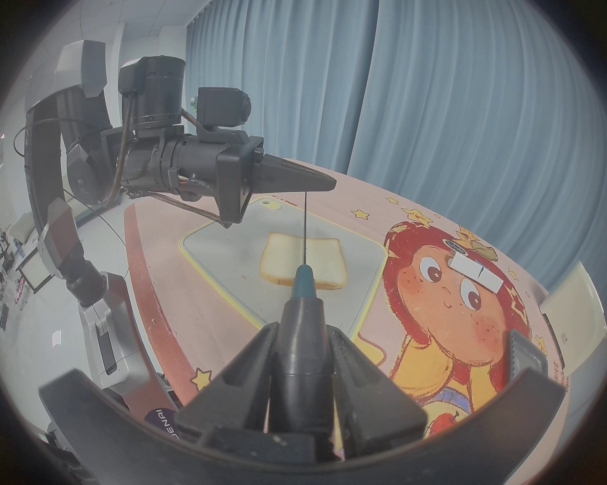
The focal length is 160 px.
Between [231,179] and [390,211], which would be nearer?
[231,179]

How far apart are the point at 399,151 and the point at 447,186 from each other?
0.320 meters

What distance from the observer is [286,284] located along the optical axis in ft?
0.561

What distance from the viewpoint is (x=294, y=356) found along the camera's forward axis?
60 mm

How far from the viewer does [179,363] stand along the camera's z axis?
9.8cm

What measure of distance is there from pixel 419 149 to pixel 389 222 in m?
0.745

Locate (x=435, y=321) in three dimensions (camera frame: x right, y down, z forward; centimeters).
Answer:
(15.4, 9.3, 14.8)

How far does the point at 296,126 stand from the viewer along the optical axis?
104.6 cm

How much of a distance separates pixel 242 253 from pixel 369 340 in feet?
0.573

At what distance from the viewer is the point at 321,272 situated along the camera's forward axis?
0.183m

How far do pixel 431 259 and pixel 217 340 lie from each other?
319 mm

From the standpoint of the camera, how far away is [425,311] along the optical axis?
159 mm

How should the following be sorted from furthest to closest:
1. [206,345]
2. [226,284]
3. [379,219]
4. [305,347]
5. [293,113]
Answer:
1. [293,113]
2. [379,219]
3. [226,284]
4. [206,345]
5. [305,347]

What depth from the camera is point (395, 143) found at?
2.367 ft

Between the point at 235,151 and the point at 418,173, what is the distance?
0.983 metres

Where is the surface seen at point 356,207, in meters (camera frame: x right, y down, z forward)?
(0.115, -0.074, 0.339)

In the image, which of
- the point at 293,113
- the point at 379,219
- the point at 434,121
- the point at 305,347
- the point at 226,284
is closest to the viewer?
the point at 305,347

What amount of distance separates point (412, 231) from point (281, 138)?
1.270 meters

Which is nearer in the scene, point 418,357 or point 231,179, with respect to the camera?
point 231,179

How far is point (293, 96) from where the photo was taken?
3.118 feet

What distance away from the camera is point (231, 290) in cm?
16.0

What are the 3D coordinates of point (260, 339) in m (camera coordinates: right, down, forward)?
(-0.020, 0.046, 0.069)
